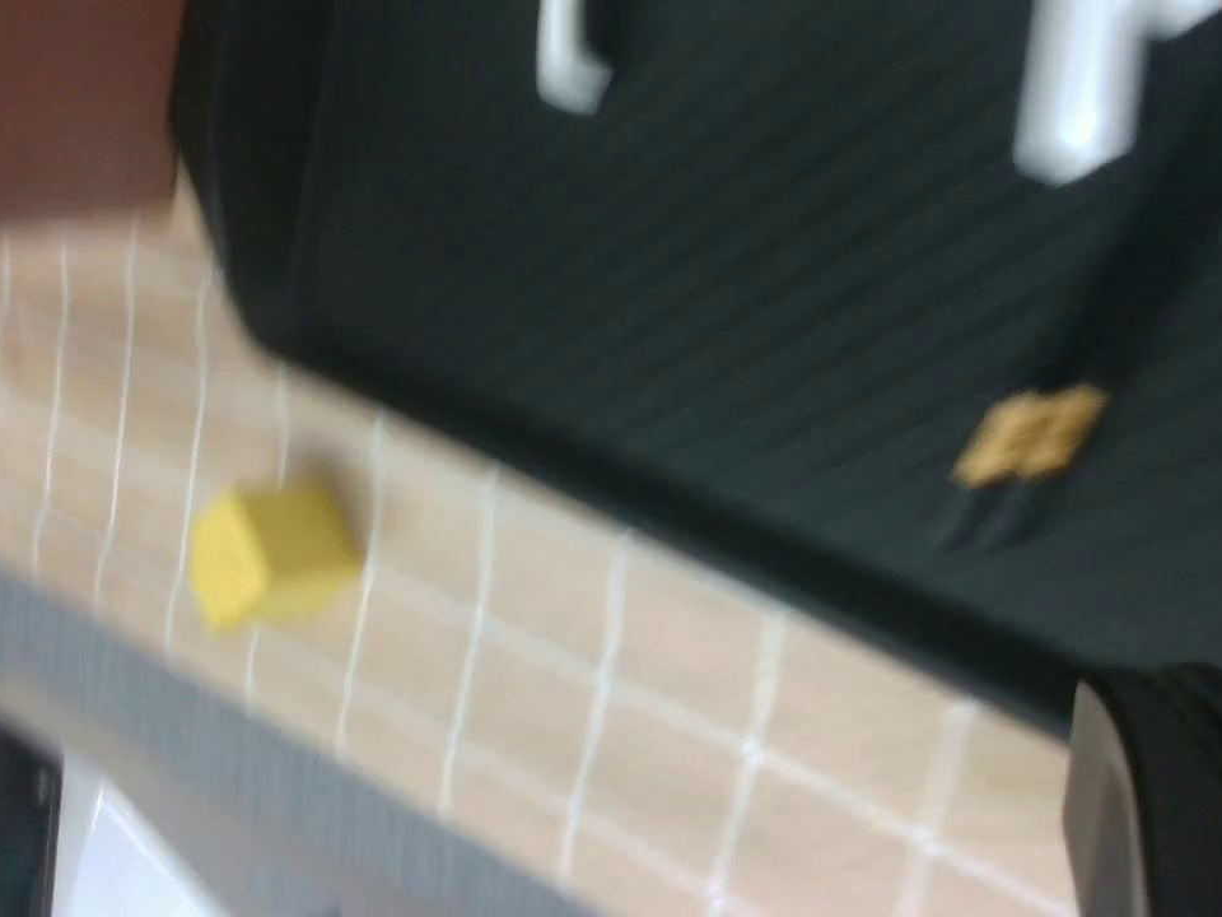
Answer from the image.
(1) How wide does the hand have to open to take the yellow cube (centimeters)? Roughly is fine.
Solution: 5cm
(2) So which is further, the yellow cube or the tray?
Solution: The yellow cube
